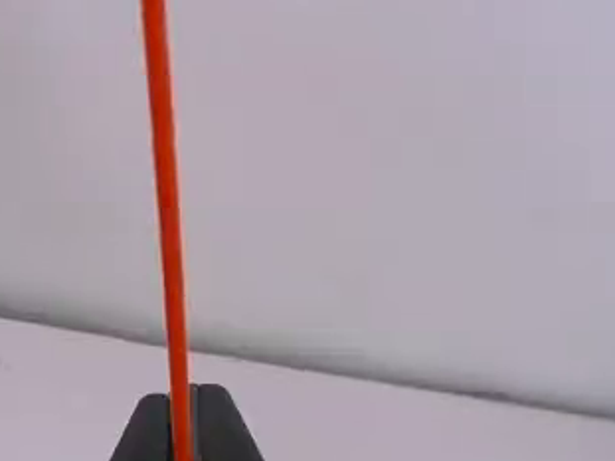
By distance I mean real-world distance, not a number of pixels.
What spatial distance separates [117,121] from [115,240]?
98 millimetres

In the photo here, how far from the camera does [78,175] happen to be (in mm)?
436

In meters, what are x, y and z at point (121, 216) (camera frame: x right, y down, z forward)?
(-0.115, -0.008, 0.470)

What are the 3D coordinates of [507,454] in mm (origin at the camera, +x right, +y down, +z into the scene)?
(162, 184, 703)

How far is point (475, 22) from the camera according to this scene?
429 mm

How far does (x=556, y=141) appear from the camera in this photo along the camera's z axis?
0.519m

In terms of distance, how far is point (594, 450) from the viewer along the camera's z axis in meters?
0.781

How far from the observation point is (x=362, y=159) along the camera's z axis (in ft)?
1.599

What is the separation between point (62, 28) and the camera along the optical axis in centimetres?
36.4

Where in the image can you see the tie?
[153, 60]

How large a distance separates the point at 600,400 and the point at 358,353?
0.302m

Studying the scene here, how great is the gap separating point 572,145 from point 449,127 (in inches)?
3.60

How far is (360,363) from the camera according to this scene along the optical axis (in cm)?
66.7

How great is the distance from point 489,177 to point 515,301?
159mm

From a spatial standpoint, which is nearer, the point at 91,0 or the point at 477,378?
the point at 91,0

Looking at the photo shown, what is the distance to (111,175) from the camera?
44.3cm

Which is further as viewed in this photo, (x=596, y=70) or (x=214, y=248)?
(x=214, y=248)
